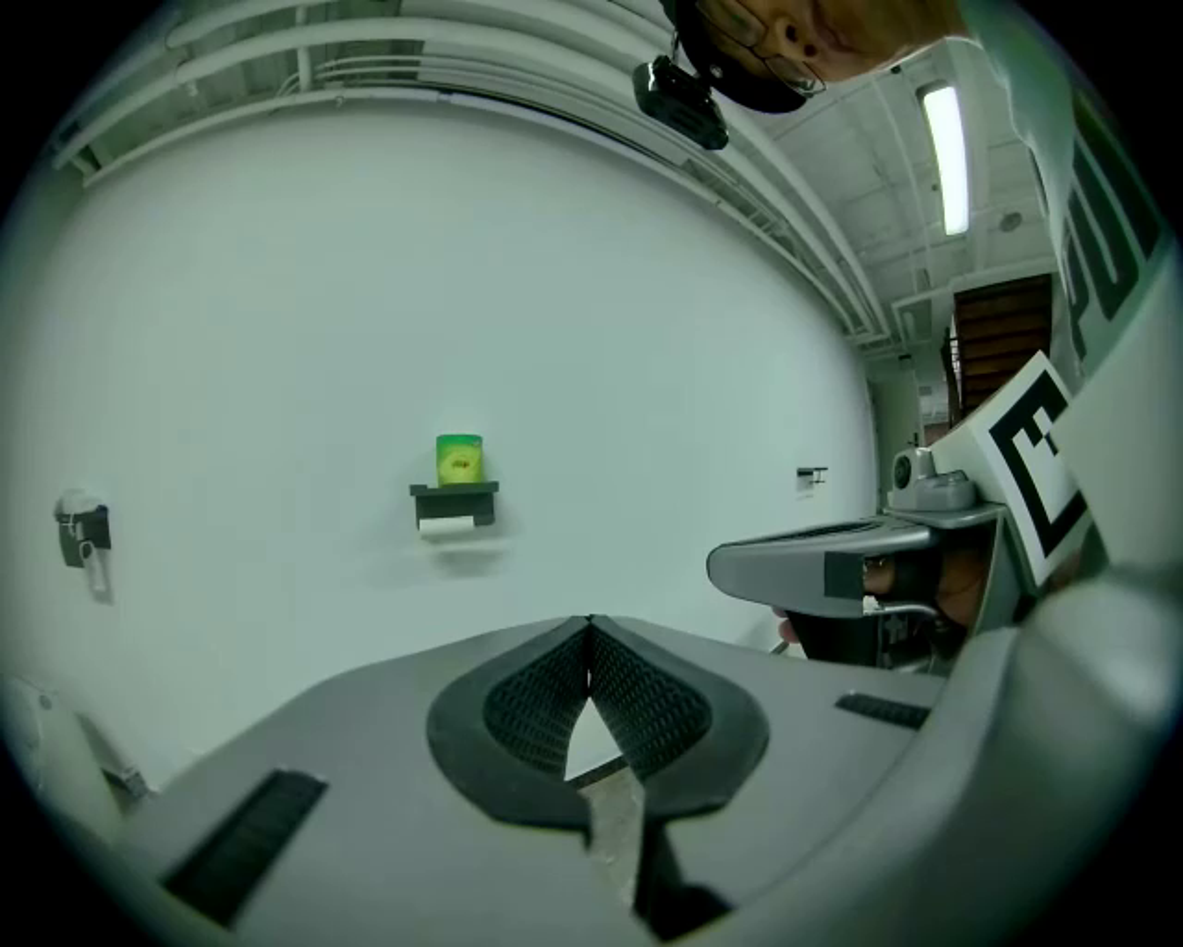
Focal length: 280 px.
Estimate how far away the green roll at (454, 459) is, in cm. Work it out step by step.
Actual span ≈ 8.7 cm
Edges: (436, 460), (481, 458)
Span in pixels = sqrt((481 - 436)^2 + (460 - 458)^2) = 45 px
Distance from the camera = focal length * actual span / span in pixels = 280 * 8.7 / 45 = 54.1 cm
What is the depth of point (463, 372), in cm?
58.2
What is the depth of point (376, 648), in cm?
47.3
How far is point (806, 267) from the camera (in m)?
1.376
